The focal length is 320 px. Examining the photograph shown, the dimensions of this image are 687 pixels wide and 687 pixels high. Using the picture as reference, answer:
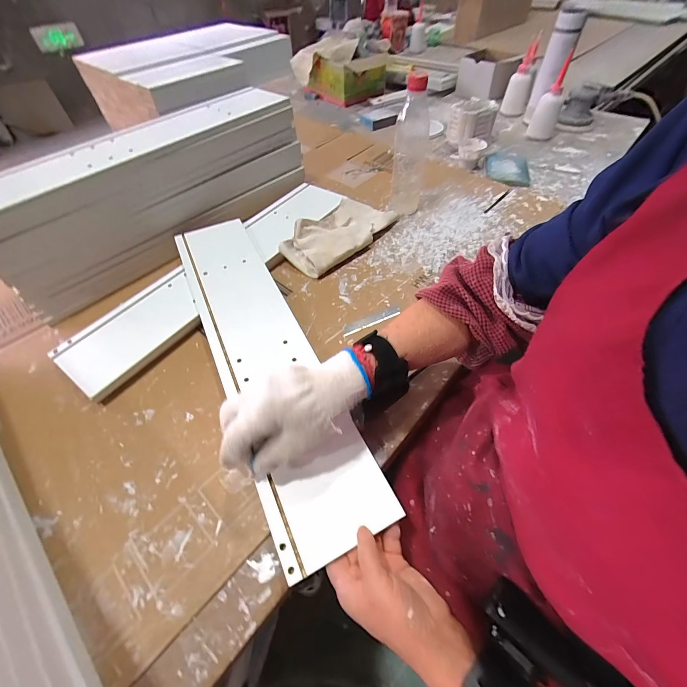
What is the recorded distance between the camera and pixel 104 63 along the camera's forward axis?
5.174ft

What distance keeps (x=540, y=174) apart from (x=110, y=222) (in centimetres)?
87.5

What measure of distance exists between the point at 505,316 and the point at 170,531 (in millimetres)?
391

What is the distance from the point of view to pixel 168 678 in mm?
269

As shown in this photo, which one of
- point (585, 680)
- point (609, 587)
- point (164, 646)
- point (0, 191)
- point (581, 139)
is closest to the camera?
point (609, 587)

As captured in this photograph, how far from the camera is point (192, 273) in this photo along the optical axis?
0.514 meters

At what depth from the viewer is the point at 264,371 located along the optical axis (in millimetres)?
402

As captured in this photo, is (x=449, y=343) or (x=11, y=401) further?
(x=11, y=401)

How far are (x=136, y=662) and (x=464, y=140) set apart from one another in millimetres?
1032

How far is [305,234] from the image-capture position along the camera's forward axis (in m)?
0.577

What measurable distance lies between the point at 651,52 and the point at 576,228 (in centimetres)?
224.5

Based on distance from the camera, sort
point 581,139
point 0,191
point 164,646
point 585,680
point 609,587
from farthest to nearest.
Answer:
point 581,139 → point 0,191 → point 164,646 → point 585,680 → point 609,587

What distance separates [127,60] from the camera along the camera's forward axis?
155.9 centimetres

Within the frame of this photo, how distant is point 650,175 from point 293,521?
374 millimetres

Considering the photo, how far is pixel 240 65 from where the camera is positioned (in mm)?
1630

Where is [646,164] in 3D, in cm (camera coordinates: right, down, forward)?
(18.2, -10.7, 19.2)

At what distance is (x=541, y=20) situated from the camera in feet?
5.681

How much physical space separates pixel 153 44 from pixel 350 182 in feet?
5.395

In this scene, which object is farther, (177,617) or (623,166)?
(177,617)

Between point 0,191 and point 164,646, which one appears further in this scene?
point 0,191

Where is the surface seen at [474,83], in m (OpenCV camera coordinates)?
(0.432, -0.857, 1.056)

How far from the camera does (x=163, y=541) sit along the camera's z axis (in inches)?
12.76

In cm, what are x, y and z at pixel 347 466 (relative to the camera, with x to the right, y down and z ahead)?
(0.4, 12.9, 33.7)
